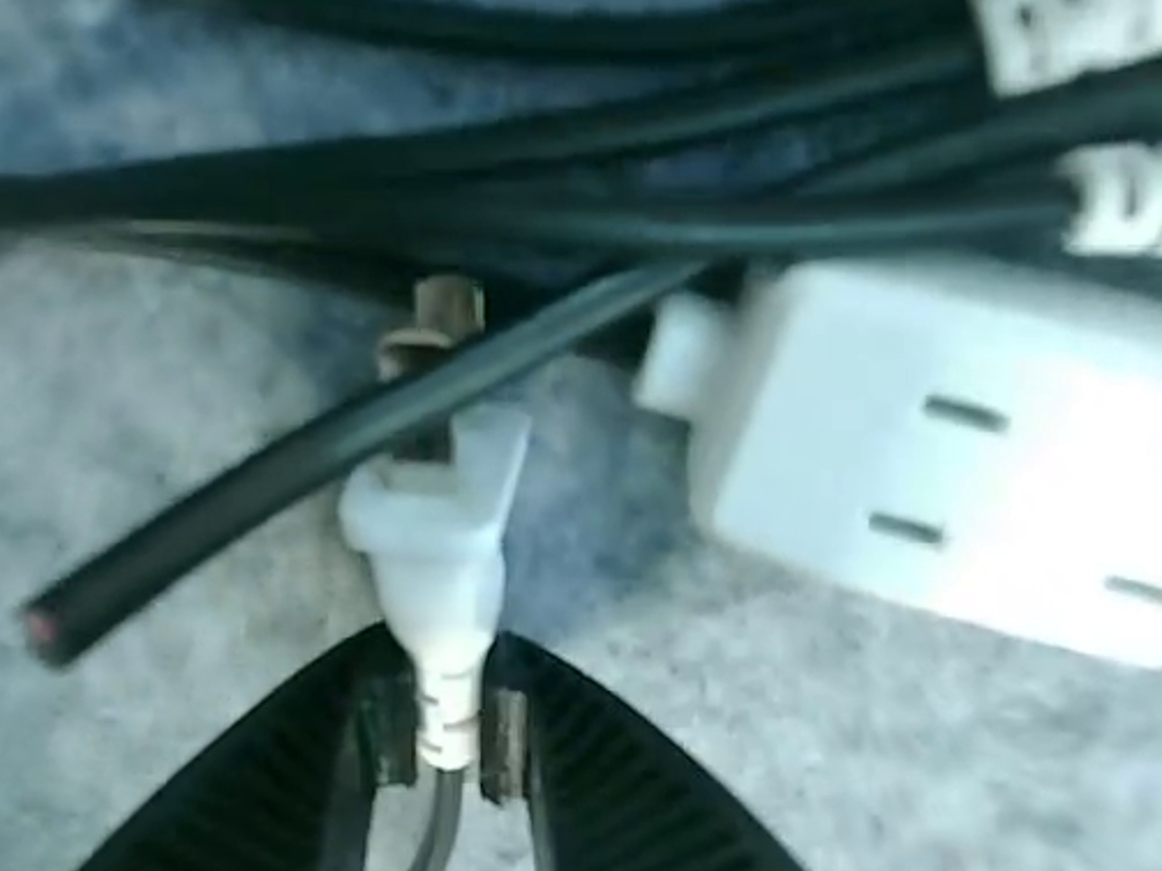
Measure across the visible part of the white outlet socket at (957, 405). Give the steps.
Real size ≈ 3.3 cm
Edges: (910, 607), (991, 263)
Size in pixels = √((991 - 910)² + (607 - 263)²) = 353 px
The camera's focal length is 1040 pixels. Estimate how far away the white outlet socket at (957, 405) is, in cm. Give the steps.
Depth = focal length × real size / size in pixels = 1040 × 3.3 / 353 = 9.7 cm
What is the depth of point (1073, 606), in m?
0.099
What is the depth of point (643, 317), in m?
0.104
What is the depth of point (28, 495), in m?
0.122
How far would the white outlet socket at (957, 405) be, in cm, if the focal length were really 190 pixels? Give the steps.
Depth = focal length × real size / size in pixels = 190 × 3.3 / 353 = 1.8 cm
